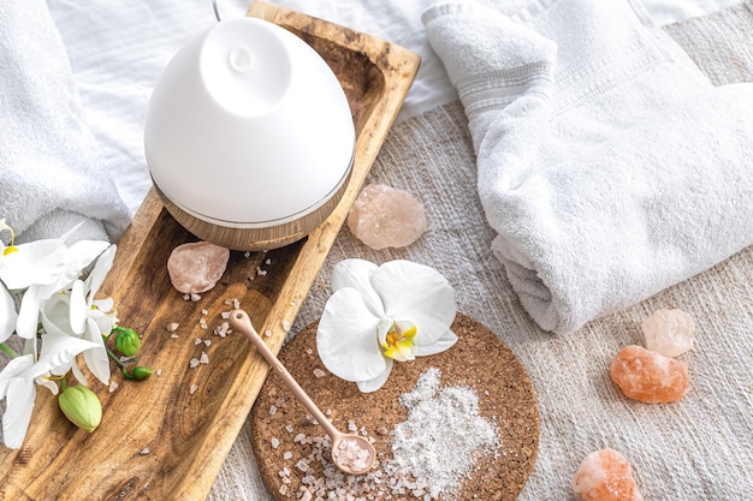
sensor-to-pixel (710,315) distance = 35.2 in
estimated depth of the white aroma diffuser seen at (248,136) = 29.8 in
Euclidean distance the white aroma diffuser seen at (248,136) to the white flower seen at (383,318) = 6.4 in
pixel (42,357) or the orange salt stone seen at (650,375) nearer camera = pixel (42,357)
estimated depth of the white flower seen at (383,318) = 33.6 in
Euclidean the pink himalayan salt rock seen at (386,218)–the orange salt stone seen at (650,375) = 7.9 in
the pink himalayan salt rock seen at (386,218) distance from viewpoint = 35.6 in
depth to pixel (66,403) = 31.2 in
